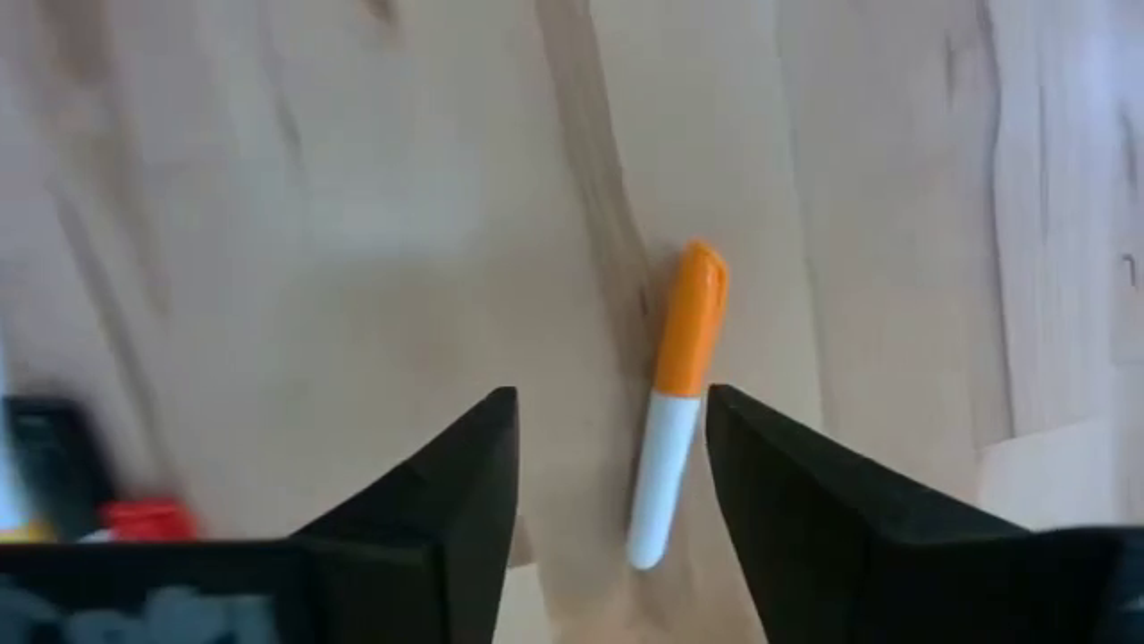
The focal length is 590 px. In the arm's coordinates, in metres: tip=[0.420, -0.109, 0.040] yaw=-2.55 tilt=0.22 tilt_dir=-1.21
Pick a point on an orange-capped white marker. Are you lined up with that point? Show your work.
Orange-capped white marker: at (698, 305)
Where the gripper would land: (599, 366)
Gap right in the picture ≈ 0.023 m
Gap up in the picture ≈ 0.018 m
Picture right, in the arm's axes = (cos(yaw), sin(yaw)) = (cos(-2.55), sin(-2.55)) = (-0.830, -0.558)
Picture up, in the arm's axes = (-sin(yaw), cos(yaw)) = (0.558, -0.830)
Move = gap right × picture right + gap up × picture up = 0.023 × (-0.830, -0.558) + 0.018 × (0.558, -0.830) = (-0.009, -0.028) m
Goal = tip + move = (0.420, -0.109) + (-0.009, -0.028) = (0.411, -0.137) m
Length of the move = √((-0.009)² + (-0.028)²) = 0.029 m
Lined up (within 0.02 m)? 0.029 ≥ 0.02, so no
